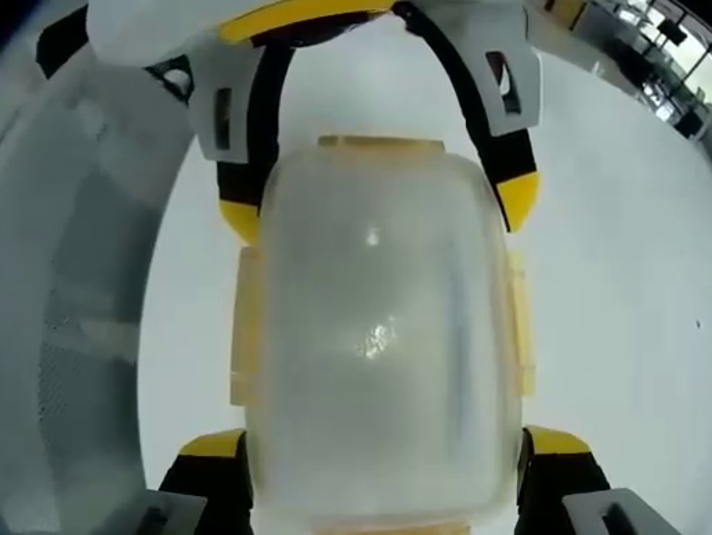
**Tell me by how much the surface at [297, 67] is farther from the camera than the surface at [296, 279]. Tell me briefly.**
Depth difference is 159 mm.

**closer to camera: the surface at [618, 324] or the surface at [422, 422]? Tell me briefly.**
The nearer one is the surface at [422, 422].

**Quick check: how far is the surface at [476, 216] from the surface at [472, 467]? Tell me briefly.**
~112 mm

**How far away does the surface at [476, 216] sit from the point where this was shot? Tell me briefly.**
About 128 mm from the camera.

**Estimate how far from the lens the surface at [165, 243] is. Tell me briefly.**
About 199 mm.

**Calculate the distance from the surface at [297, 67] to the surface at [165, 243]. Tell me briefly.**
It's about 241 mm.

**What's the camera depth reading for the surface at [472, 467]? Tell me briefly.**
That's 91 mm.

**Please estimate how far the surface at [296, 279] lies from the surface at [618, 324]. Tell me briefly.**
Straight line: 260 mm.

